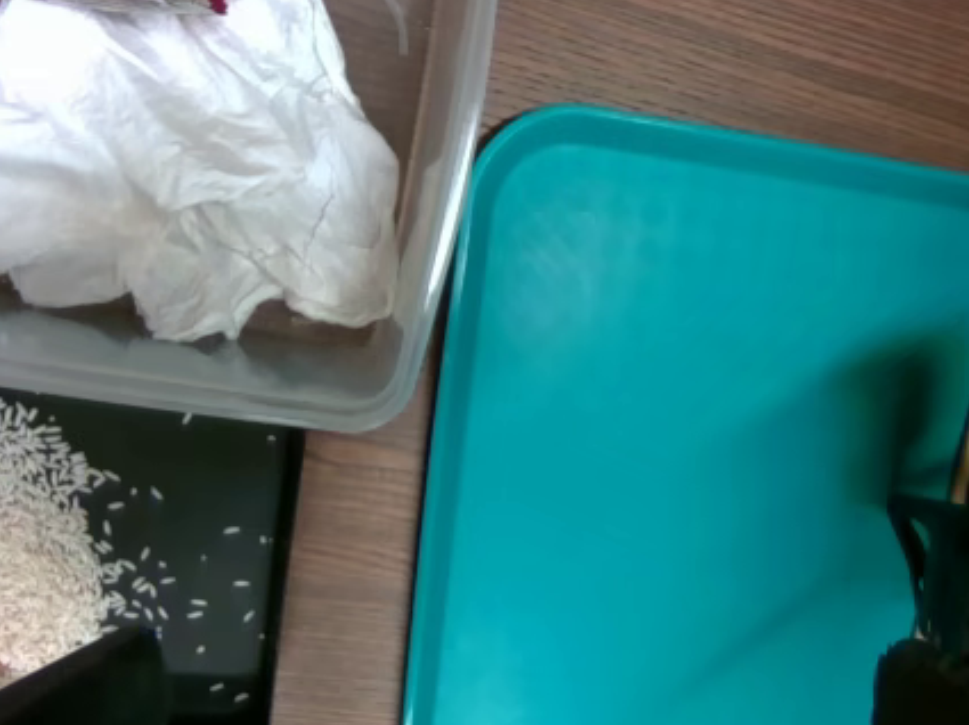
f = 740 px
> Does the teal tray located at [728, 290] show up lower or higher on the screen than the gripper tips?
higher
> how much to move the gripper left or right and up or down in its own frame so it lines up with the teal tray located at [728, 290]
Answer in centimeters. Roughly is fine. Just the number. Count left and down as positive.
[-10, 3]
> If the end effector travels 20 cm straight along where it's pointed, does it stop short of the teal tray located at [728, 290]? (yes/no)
yes
